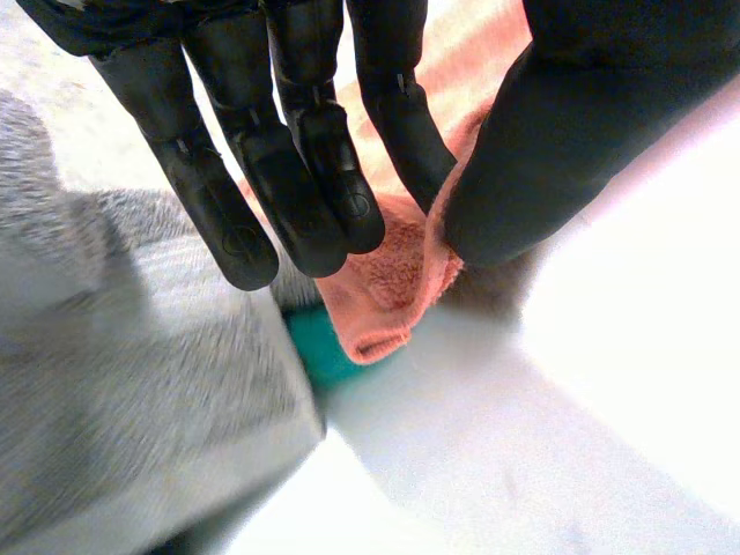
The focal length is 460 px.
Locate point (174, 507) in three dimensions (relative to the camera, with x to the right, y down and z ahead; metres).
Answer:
(-0.073, 0.083, 0.166)

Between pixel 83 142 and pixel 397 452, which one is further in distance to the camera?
pixel 83 142

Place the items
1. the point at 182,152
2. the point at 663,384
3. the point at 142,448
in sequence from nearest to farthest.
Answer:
1. the point at 182,152
2. the point at 663,384
3. the point at 142,448

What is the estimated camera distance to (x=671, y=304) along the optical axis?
14.8 cm

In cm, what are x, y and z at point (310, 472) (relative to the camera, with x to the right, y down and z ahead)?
(-2.4, 7.7, 18.2)

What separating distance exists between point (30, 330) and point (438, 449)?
141mm

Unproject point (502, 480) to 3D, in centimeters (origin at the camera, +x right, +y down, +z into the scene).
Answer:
(4.2, 6.3, 14.3)

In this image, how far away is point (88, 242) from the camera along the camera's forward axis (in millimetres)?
161

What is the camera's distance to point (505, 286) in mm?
188

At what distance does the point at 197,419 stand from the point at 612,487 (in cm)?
14.2

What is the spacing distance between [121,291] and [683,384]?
0.190 metres

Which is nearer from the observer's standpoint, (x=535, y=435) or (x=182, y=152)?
(x=182, y=152)

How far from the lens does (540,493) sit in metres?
0.135

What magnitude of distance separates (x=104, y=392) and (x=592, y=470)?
16.2 centimetres

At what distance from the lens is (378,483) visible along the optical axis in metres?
0.165

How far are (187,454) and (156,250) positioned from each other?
3.15 inches

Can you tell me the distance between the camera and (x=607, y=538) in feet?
0.392

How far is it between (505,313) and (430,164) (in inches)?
2.94

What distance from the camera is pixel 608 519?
0.122m

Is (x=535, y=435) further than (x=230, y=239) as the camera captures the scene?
Yes

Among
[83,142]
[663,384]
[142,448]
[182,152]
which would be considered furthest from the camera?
[83,142]

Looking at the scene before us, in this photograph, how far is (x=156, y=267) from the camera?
17.7 centimetres

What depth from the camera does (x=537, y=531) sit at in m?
0.129
